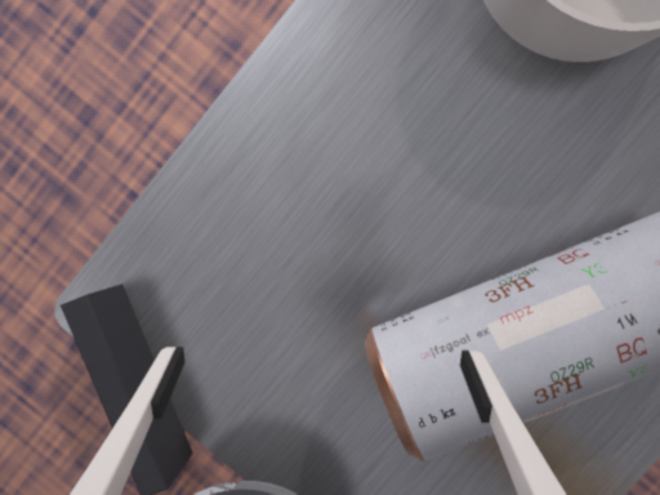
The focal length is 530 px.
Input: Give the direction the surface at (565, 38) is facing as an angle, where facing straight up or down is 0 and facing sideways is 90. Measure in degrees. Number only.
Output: 88
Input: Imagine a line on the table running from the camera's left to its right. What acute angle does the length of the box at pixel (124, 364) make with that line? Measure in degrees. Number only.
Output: 68
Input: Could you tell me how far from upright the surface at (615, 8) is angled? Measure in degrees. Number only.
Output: 90
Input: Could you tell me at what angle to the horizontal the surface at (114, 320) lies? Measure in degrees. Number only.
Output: 90
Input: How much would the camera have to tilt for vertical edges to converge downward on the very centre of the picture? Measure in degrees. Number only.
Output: 5
